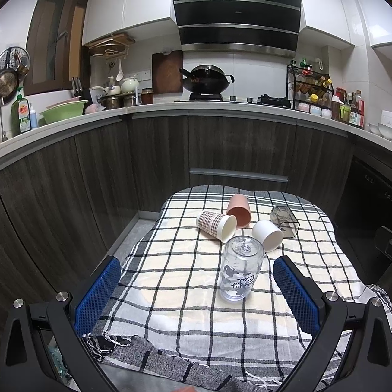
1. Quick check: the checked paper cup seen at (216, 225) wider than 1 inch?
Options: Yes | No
Yes
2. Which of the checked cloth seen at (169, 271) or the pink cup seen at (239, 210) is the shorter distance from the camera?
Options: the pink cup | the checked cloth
the checked cloth
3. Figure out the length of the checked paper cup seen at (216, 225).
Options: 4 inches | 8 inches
4 inches
